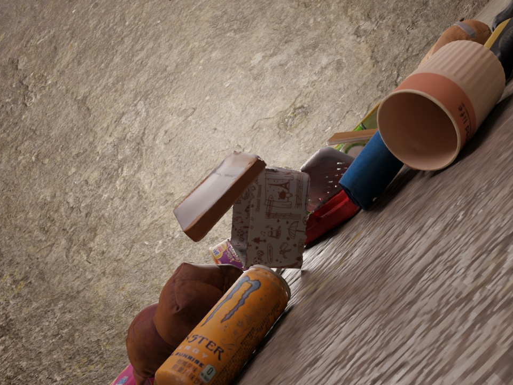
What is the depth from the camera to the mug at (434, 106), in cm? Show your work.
Opposite edges: (393, 154), (494, 53)
Actual size across the line of sight ≈ 13.8 cm
Apparent size = √((494 − 393)² + (154 − 53)²) = 143 px
Focal length ≈ 490 px
Depth = focal length × actual size / apparent size = 490 × 13.8 / 143 = 47.3 cm
